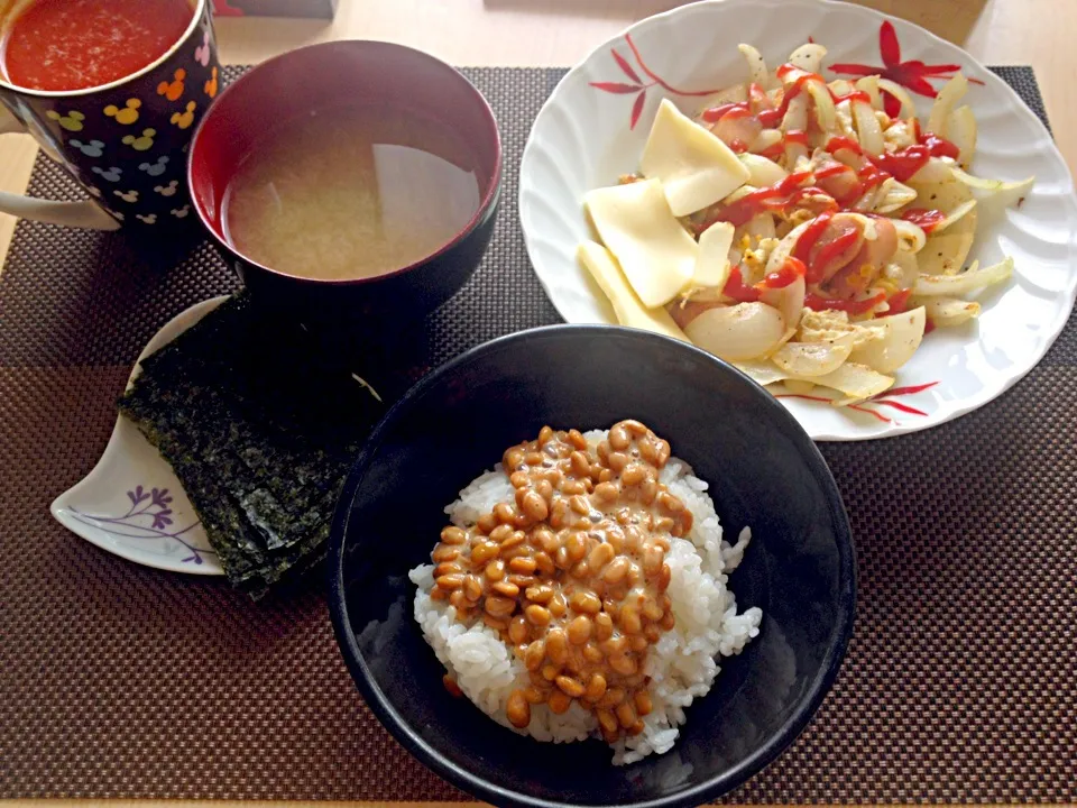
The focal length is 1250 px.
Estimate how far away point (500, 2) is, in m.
0.57
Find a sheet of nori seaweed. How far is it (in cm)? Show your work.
Location: (255, 435)
Endpoints: (214, 310), (297, 572)
Apparent span = sqrt((297 - 214)^2 + (572 - 310)^2) = 275 px
Real span: about 9.8 cm
Distance from the camera = focal length * real span / apparent span = 1250 * 9.8 / 275 = 44.5 cm
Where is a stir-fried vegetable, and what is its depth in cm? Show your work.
Location: (803, 228)
Endpoints: (581, 251), (1025, 194)
Apparent span = sqrt((1025 - 581)^2 + (251 - 194)^2) = 448 px
Real span: about 17.1 cm
Distance from the camera = focal length * real span / apparent span = 1250 * 17.1 / 448 = 47.7 cm
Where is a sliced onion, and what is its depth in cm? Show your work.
Location: (964, 281)
Endpoints: (913, 292), (1012, 269)
Apparent span = sqrt((1012 - 913)^2 + (292 - 269)^2) = 102 px
Real span: about 3.8 cm
Distance from the camera = focal length * real span / apparent span = 1250 * 3.8 / 102 = 46.6 cm
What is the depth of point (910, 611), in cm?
43.7
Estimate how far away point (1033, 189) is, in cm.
48.6
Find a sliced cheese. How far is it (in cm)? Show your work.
Location: (644, 239)
Endpoints: (611, 186), (678, 292)
Apparent span = sqrt((678 - 611)^2 + (292 - 186)^2) = 125 px
Real span: about 4.7 cm
Distance from the camera = focal length * real span / apparent span = 1250 * 4.7 / 125 = 47.0 cm
